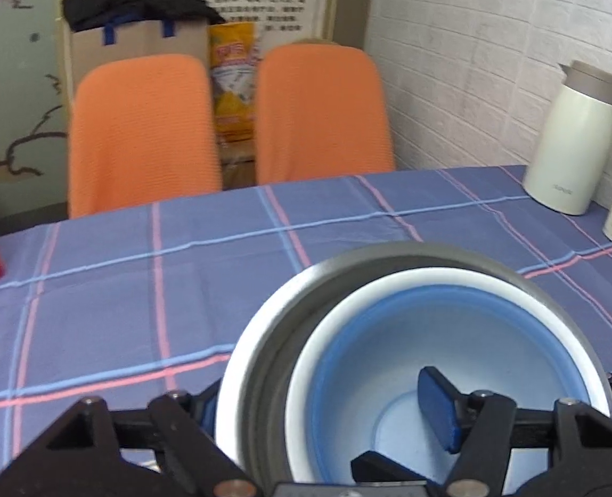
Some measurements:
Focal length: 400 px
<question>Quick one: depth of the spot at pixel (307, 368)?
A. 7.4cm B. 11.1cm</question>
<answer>B.</answer>
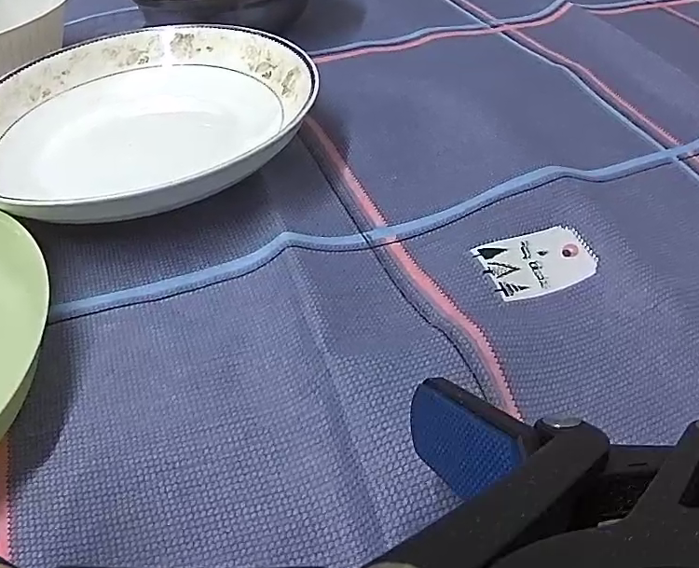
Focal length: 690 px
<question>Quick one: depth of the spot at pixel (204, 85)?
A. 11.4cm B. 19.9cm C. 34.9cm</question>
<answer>C.</answer>
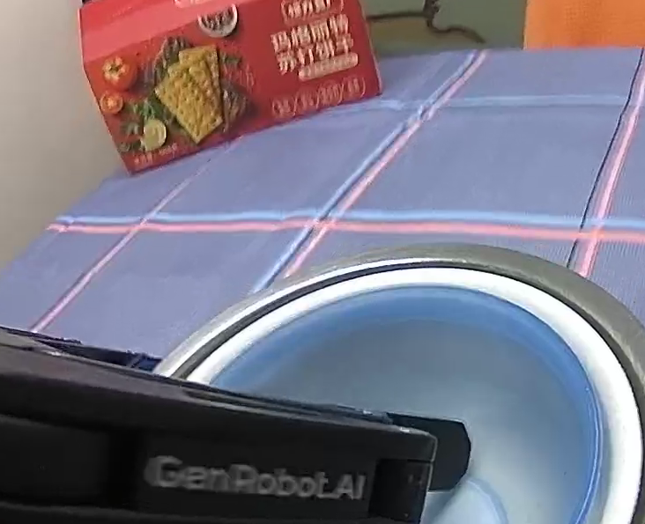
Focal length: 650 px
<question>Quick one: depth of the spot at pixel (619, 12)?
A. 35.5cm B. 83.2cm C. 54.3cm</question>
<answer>B.</answer>
